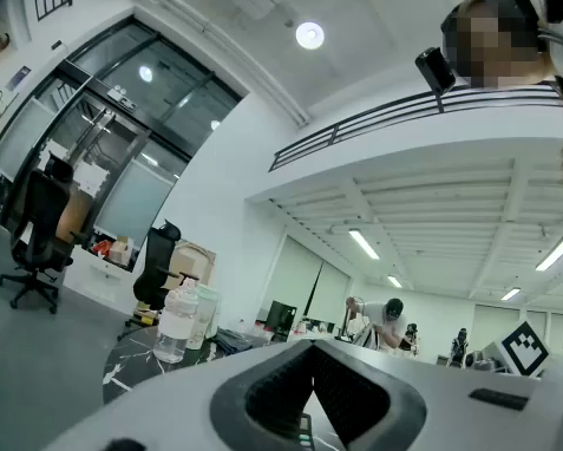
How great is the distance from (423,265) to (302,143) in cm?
394.3

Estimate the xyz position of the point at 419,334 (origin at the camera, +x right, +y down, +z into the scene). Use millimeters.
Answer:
(4327, 3394, 3930)

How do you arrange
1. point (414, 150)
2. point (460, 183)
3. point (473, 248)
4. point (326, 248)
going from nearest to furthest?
point (414, 150)
point (460, 183)
point (473, 248)
point (326, 248)

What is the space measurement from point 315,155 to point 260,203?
5.200 ft

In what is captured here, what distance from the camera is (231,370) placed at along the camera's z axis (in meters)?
0.06

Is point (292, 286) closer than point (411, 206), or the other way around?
point (411, 206)

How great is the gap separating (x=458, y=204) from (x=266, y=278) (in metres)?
3.64

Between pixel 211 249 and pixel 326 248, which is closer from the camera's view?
pixel 211 249

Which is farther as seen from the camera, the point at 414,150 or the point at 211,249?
the point at 211,249

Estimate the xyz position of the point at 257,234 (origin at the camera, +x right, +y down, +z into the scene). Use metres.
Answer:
(-0.487, 0.176, 3.690)

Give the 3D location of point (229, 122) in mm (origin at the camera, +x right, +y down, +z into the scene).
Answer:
(-1070, -2072, 3430)

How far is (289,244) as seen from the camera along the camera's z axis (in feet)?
14.26

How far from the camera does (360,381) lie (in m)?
0.05

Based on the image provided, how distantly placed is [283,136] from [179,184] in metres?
2.61

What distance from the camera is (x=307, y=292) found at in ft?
15.15

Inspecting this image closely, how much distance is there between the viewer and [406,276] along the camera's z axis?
4.29 metres

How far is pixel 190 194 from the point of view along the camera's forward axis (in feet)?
9.65

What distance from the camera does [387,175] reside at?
6.550 feet

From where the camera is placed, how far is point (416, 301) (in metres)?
4.56

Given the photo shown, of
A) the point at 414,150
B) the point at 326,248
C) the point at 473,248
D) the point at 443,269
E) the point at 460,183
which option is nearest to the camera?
the point at 414,150

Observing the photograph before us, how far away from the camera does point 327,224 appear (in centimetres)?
384.3

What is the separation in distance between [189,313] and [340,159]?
203.1 cm

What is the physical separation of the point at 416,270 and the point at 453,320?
2395mm
